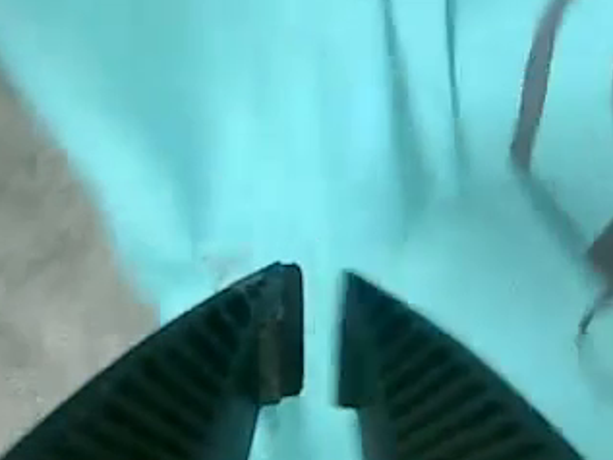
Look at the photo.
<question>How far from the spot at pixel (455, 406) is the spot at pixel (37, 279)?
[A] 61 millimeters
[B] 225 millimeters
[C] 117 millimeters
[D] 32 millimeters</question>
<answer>C</answer>
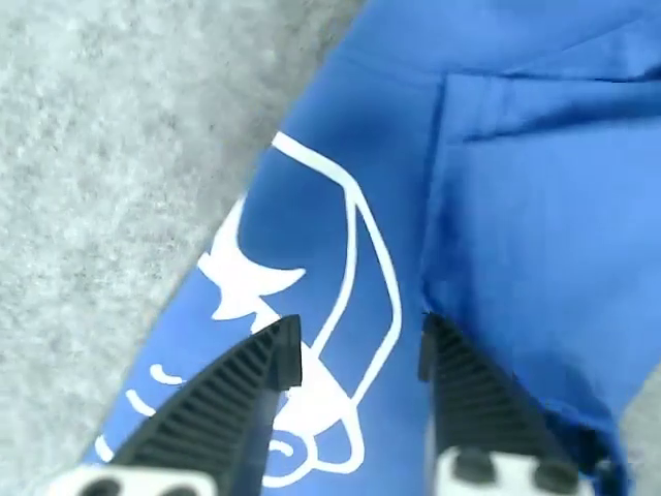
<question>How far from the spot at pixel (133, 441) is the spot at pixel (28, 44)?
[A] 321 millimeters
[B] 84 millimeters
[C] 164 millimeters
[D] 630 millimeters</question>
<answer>C</answer>
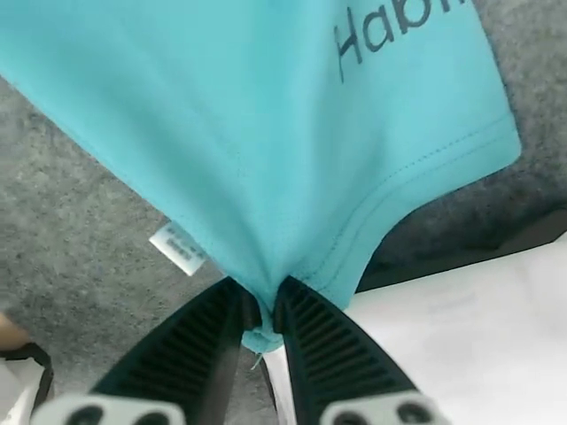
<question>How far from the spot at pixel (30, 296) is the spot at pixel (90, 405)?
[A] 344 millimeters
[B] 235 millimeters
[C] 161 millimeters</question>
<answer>C</answer>
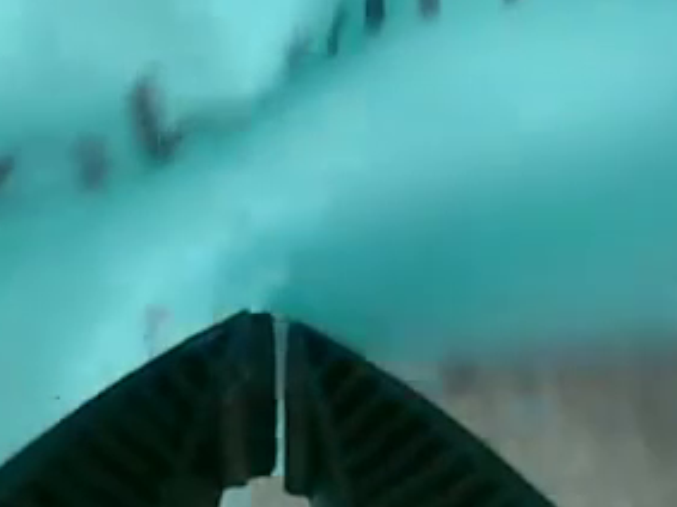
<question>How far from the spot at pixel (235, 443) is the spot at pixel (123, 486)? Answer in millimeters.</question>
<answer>20 millimeters</answer>
